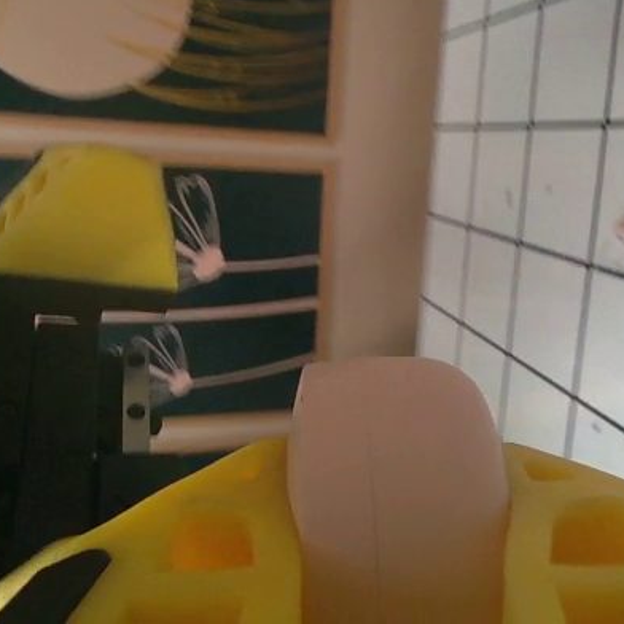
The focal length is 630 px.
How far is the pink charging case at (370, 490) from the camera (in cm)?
7.2
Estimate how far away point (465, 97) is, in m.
0.649
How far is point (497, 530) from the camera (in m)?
0.068
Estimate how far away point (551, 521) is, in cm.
6.8
